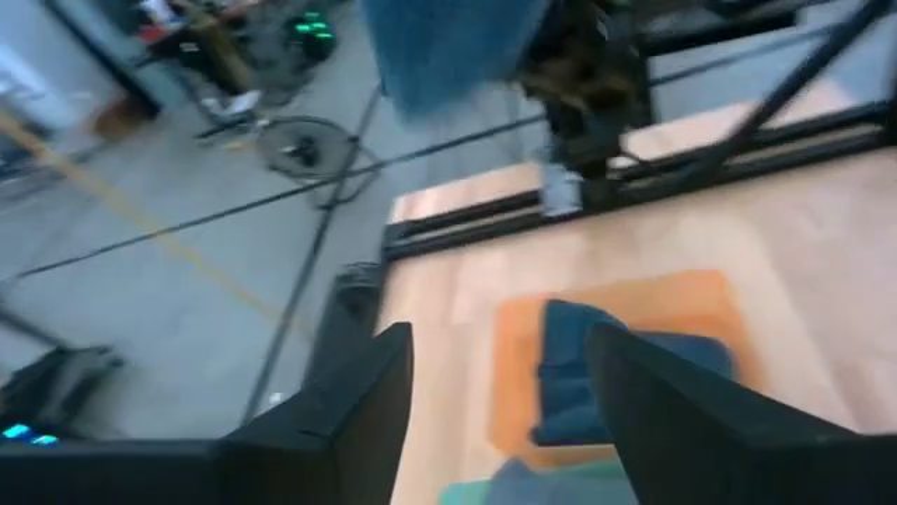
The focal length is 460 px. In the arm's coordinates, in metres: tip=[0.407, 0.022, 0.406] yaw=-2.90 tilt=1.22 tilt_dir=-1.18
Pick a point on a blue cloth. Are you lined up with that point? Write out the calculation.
Blue cloth: at (571, 425)
Going straight down, the gripper lands: below the image
Offset right in the image ≈ -0.024 m
Offset up in the image ≈ 0.157 m
Image right, in the arm's axes = (cos(yaw), sin(yaw)) = (cos(-2.90), sin(-2.90)) = (-0.971, -0.239)
Image up, in the arm's axes = (-sin(yaw), cos(yaw)) = (0.239, -0.971)
Move = offset right × image right + offset up × image up = -0.024 × (-0.971, -0.239) + 0.157 × (0.239, -0.971) = (0.061, -0.147) m
Target = tip + move = (0.407, 0.022) + (0.061, -0.147) = (0.468, -0.125) m
Distance to move = √(0.061² + (-0.147)²) = 0.159 m
Lined up (within 0.02 m)? 0.159 ≥ 0.02, so no
